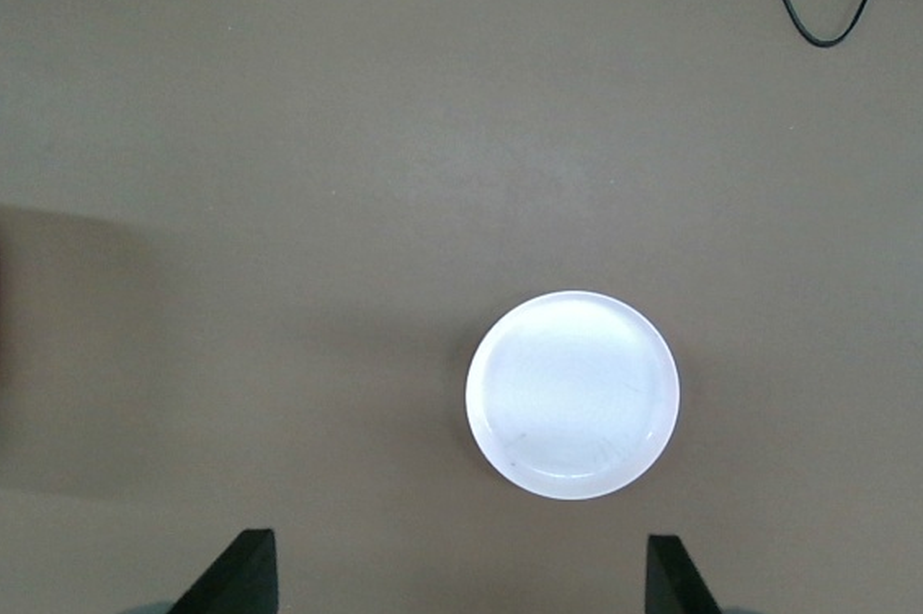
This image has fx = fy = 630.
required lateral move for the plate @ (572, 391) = Right.
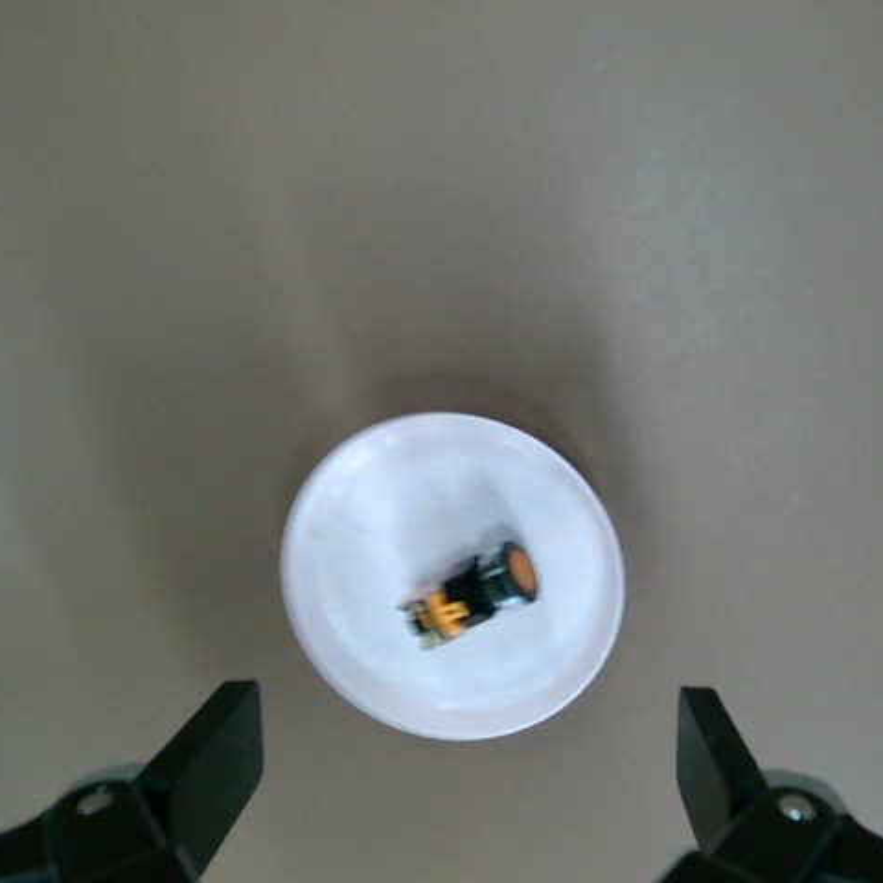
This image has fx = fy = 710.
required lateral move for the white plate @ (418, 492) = Left.
